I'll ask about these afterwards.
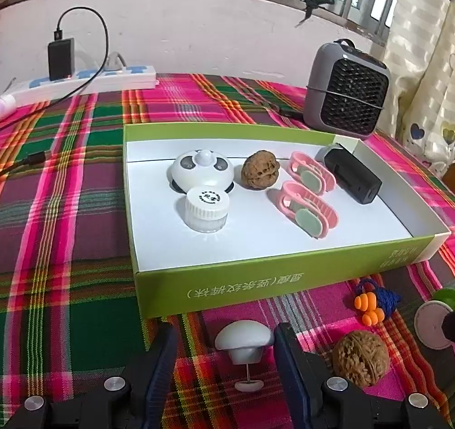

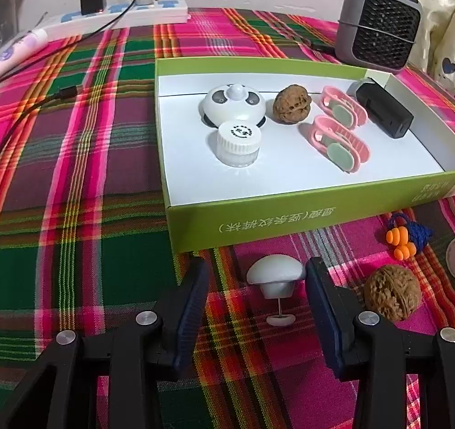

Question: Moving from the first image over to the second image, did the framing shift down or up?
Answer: down

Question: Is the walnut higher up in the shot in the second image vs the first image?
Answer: yes

